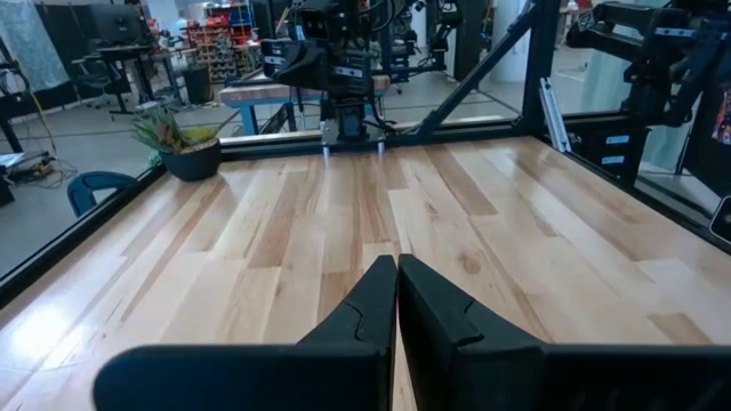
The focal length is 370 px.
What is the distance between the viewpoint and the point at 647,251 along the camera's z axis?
1.258 ft

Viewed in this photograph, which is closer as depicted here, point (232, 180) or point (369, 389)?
point (369, 389)

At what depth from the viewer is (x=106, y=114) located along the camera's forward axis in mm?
5216

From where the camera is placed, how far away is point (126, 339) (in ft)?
1.060

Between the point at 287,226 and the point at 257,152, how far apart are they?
0.315 meters

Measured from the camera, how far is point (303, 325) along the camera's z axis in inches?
12.75

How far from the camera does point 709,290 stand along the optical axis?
1.069 feet

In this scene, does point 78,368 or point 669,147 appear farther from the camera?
point 669,147

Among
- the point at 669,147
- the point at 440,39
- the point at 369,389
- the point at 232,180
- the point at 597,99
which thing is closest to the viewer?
the point at 369,389

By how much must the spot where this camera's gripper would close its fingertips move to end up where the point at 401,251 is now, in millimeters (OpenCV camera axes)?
(28, 29, 306)

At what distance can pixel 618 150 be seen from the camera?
766 millimetres

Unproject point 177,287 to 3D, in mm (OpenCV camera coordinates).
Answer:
(-200, 83, 386)

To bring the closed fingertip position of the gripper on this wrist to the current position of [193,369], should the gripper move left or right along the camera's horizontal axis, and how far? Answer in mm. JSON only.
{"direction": "left", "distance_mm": 27}

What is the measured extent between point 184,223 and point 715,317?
585mm

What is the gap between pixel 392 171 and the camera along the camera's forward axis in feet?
2.084

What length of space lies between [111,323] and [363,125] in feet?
1.751

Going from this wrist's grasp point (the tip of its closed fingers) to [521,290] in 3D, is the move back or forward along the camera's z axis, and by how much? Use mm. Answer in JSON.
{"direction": "forward", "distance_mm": 234}

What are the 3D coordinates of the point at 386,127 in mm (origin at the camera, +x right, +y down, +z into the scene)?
(38, -165, 752)

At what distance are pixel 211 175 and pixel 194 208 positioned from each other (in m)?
0.132

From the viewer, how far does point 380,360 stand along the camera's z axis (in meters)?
0.035

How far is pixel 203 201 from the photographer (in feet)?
1.902

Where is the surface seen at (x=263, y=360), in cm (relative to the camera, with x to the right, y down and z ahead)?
(-1.0, 1.4, 3.5)

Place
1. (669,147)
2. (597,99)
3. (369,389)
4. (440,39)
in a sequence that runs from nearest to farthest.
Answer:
1. (369,389)
2. (440,39)
3. (669,147)
4. (597,99)

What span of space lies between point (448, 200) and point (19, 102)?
5.148 meters

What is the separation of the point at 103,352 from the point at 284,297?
15.7 cm

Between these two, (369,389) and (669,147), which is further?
(669,147)

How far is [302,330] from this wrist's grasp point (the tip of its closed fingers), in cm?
23.6
